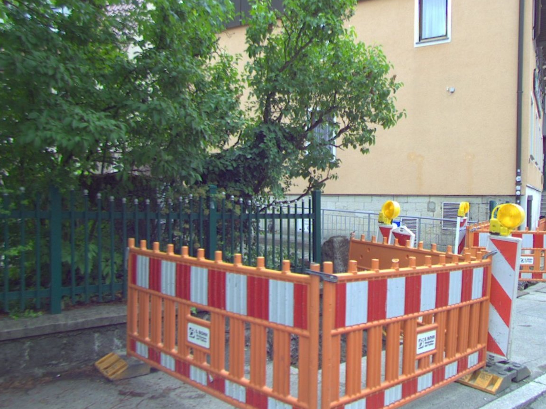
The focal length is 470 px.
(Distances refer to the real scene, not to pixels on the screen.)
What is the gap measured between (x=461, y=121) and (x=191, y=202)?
338 inches

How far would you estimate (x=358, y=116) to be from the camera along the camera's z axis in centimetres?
606

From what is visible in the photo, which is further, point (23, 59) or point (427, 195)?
point (427, 195)

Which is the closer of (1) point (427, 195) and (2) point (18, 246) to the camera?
(2) point (18, 246)

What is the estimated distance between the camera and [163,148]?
16.9ft

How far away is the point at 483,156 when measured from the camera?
1110 cm

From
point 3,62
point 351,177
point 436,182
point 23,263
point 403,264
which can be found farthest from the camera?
point 351,177

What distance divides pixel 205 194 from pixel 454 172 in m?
8.38

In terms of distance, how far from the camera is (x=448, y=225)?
11593 mm

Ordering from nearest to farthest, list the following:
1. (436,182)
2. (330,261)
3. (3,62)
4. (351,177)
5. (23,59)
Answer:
(3,62)
(23,59)
(330,261)
(436,182)
(351,177)

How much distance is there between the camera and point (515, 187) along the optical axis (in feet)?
35.1

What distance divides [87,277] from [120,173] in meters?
1.47

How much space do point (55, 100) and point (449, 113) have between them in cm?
983

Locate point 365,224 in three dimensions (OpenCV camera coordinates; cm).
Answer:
(249, 52, 1254)

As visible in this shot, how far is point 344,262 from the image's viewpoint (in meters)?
6.03

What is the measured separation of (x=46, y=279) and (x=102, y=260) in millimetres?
628

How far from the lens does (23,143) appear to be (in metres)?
3.52

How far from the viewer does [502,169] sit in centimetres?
1088

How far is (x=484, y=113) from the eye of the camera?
1106cm

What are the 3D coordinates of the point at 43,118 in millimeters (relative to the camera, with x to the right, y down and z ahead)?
(-1746, -634, 3650)

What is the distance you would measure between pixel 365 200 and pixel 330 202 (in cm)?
103

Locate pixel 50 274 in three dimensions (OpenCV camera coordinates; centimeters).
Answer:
(-208, 63, 447)

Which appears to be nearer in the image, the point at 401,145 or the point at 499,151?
the point at 499,151
